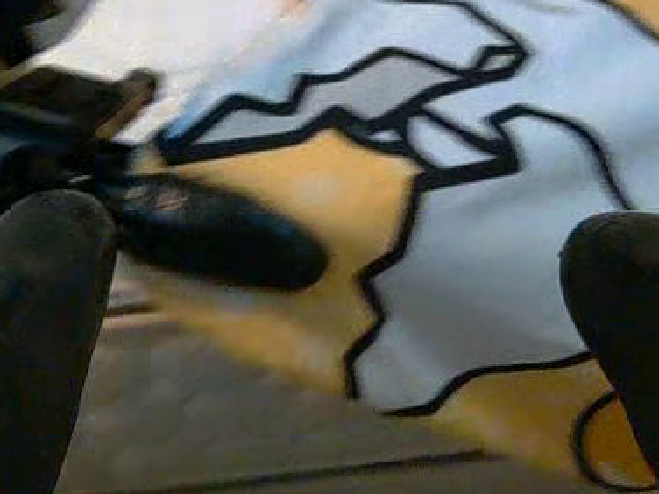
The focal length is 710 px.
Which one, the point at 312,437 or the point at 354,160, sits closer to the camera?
the point at 354,160

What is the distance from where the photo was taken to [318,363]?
24.5cm

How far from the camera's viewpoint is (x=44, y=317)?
0.074 meters

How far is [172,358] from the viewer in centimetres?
40.7

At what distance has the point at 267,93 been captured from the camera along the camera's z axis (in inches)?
9.68

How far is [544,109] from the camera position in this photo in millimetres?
244

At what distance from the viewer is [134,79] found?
242mm

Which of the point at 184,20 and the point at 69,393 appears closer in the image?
the point at 69,393

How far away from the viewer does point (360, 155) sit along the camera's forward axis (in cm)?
23.5

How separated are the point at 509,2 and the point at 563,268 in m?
0.210

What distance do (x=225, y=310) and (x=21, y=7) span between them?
0.112 m

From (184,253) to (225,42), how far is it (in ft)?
0.698

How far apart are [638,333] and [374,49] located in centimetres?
19.5

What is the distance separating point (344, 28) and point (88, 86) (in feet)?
0.329

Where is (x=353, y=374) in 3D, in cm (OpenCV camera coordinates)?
(0.7, 4.3, 24.7)

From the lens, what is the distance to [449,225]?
227 millimetres

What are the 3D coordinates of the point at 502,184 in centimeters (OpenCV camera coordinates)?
(5.4, -2.0, 22.8)

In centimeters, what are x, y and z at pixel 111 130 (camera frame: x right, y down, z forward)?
(-7.1, -3.8, 22.5)

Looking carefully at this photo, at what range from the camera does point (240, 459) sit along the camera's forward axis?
51.0 cm

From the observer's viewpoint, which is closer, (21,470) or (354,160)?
(21,470)

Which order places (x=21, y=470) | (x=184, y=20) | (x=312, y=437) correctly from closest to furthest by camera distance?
(x=21, y=470) → (x=184, y=20) → (x=312, y=437)

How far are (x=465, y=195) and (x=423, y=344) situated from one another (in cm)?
5.2

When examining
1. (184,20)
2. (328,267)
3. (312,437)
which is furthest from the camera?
(312,437)
